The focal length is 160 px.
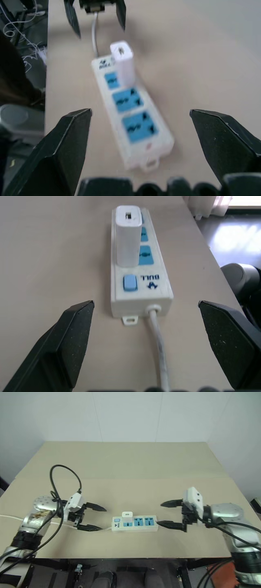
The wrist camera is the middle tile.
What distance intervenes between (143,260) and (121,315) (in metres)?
0.06

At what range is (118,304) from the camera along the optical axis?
0.15m

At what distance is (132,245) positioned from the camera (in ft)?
0.47

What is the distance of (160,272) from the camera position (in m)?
0.16

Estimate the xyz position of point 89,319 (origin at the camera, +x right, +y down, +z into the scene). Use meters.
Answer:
(-0.024, 0.015, 0.093)

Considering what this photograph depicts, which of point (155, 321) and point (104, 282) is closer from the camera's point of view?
point (155, 321)

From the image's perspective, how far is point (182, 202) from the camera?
0.35 metres

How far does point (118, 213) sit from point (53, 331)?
0.12 meters

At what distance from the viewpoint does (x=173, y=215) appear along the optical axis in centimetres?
31.4

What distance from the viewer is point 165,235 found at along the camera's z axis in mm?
272

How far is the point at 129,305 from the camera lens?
149 millimetres

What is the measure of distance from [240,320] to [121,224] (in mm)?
107

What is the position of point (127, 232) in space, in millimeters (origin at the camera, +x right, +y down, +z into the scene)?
(-3, -52, 134)

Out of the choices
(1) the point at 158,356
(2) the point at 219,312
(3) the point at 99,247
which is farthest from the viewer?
(3) the point at 99,247

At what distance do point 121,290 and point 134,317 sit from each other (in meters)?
0.04

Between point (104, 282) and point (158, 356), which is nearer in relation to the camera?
point (158, 356)

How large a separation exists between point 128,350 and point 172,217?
267 mm

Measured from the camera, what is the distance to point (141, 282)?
0.15 m

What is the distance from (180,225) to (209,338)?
0.26 m

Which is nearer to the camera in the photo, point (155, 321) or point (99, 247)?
point (155, 321)

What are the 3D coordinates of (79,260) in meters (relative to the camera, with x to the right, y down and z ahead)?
(-0.070, -0.046, 0.221)

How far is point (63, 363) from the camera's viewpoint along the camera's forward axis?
0.06 meters

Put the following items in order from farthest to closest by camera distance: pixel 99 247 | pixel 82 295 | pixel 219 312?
pixel 99 247 > pixel 82 295 > pixel 219 312
